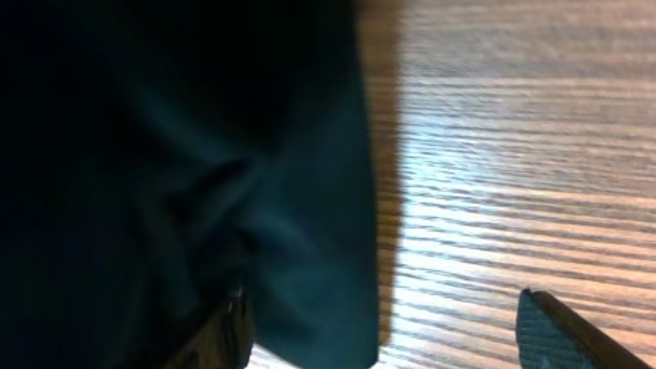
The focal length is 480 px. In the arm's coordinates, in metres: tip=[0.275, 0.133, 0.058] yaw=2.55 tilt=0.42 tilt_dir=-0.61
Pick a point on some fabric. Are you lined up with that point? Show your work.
Fabric: pixel (144, 176)
Going straight down, the gripper lands at: (473, 164)
Gap right in the picture ≈ -0.119 m
Gap up in the picture ≈ -0.017 m
Picture right, in the arm's axes = (cos(yaw), sin(yaw)) = (cos(2.55), sin(2.55)) = (-0.830, 0.558)
Picture up, in the arm's axes = (-sin(yaw), cos(yaw)) = (-0.558, -0.830)
Move = gap right * picture right + gap up * picture up = -0.119 * (-0.830, 0.558) + (-0.017) * (-0.558, -0.830) = (0.108, -0.052) m
Goal = tip + move = (0.275, 0.133) + (0.108, -0.052) = (0.383, 0.081) m
Distance to move = sqrt(0.108^2 + (-0.052)^2) = 0.120 m
Lined up (within 0.02 m)? 0.120 >= 0.02, so no
